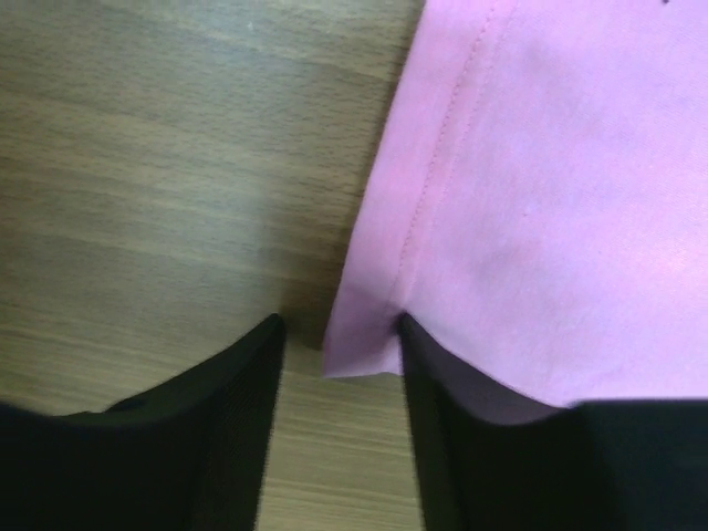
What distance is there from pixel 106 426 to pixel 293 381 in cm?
12.1

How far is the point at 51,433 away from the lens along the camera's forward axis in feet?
0.137

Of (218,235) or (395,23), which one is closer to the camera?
(395,23)

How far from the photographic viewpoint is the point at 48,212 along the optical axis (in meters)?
0.137

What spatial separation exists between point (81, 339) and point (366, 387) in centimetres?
10.6

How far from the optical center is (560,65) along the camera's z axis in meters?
0.121

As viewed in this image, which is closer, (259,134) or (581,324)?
(259,134)

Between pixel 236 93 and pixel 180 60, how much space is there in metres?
0.017

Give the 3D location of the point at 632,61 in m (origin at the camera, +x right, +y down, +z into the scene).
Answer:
(0.077, -0.059, 0.120)

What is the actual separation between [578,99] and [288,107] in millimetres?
84

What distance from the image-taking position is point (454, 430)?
2.66 inches

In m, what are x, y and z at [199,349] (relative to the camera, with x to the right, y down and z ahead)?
(-0.058, 0.028, 0.158)

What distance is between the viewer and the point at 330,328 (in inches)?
5.99

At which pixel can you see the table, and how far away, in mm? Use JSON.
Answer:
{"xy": [167, 166], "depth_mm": 132}

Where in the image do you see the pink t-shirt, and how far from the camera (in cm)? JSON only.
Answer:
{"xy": [553, 199], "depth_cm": 13.5}

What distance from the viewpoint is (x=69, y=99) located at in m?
0.124

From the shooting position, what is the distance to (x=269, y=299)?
0.150 meters

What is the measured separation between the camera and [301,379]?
16.4cm
